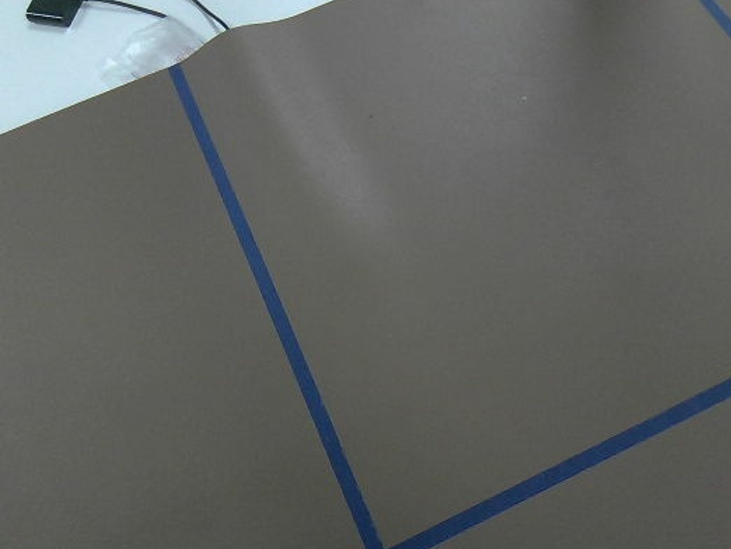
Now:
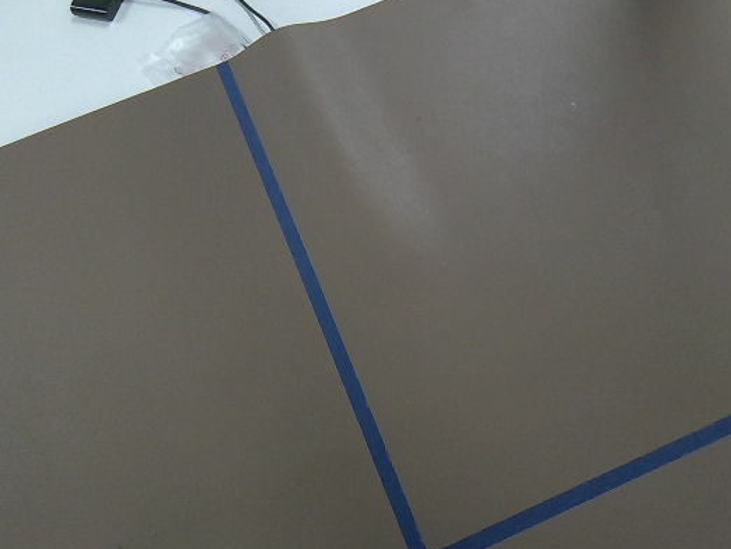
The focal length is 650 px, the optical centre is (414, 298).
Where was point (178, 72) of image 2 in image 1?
[134, 75]
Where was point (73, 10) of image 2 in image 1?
[29, 17]
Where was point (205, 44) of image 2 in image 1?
[161, 47]
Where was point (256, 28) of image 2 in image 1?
[213, 29]
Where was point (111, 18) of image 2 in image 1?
[67, 24]
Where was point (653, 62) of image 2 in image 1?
[603, 55]
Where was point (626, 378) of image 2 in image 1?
[579, 369]
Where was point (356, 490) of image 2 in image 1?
[312, 489]
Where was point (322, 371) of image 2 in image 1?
[277, 371]
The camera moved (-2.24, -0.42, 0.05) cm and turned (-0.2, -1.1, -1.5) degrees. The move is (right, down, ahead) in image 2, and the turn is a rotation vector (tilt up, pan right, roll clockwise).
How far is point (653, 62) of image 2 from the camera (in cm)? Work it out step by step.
In image 1: (603, 55)
Lens distortion: small
With the camera's turn undone = (603, 55) rotated by (0.2, 1.1, 1.5) degrees = (623, 56)
Disparity in x = 623 - 653 = -30 px
Pixels from centre = 623 - 414 = 209 px
Depth = (focal length · move right - pixels from centre · move ahead) / disparity = (650 · (-2.24) - 209 · 0.05) / (-30) = (-1456 - 10.45) / (-30) = -1466.45 / (-30) = 48.9 cm
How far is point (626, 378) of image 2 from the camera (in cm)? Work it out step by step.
In image 1: (579, 369)
Lens distortion: small
With the camera's turn undone = (579, 369) rotated by (0.2, 1.1, 1.5) degrees = (590, 372)
Disparity in x = 590 - 626 = -36 px
Pixels from centre = 590 - 414 = 176 px
Depth = (focal length · move right - pixels from centre · move ahead) / disparity = (650 · (-2.24) - 176 · 0.05) / (-36) = (-1456 - 8.8) / (-36) = -1464.8 / (-36) = 40.7 cm
